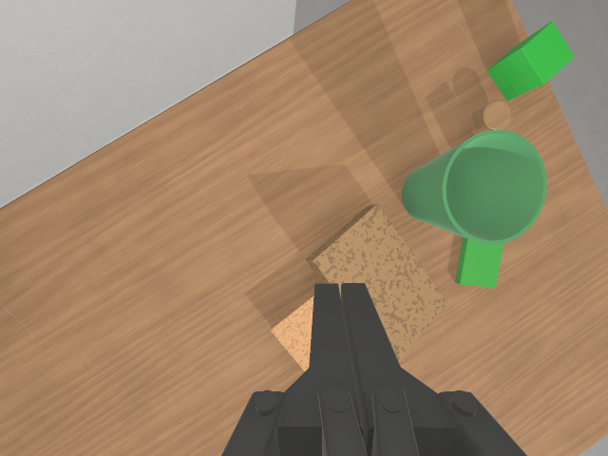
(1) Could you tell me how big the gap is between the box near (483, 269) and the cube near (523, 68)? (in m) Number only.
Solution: 0.145
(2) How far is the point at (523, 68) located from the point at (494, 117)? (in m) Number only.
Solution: 0.047
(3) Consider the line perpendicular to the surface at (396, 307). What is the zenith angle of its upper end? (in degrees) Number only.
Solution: 14
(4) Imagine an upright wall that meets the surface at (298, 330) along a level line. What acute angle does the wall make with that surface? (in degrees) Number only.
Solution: 90
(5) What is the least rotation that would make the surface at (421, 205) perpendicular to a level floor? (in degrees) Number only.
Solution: 9
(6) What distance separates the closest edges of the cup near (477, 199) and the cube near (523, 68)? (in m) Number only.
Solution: 0.097
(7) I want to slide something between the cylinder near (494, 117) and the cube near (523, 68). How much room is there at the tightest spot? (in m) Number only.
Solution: 0.020
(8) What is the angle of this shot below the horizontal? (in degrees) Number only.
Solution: 82
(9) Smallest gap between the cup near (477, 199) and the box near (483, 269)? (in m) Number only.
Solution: 0.027
